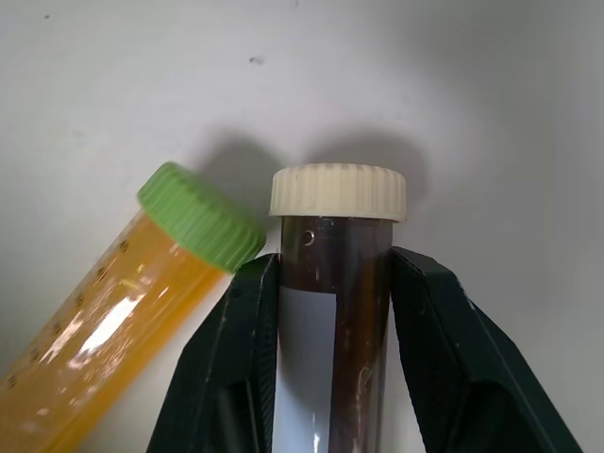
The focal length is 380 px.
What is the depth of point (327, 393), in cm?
8.3
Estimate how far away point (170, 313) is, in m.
0.11
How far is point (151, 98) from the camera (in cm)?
12.2
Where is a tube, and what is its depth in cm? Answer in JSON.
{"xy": [338, 209], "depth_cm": 8.2}
